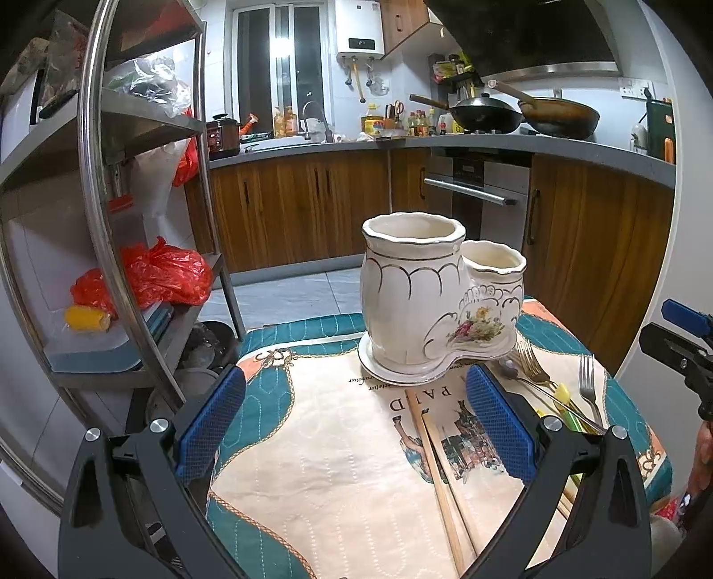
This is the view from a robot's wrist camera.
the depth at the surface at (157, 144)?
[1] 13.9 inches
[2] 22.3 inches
2

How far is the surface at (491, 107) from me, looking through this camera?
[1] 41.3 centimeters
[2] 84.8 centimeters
2

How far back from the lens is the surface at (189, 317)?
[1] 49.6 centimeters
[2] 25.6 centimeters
1

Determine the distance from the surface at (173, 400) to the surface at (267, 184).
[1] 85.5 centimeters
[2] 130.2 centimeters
2

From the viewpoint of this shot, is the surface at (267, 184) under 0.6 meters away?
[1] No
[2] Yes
1

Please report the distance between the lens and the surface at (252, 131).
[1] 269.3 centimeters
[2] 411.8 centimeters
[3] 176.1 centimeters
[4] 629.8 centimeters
3

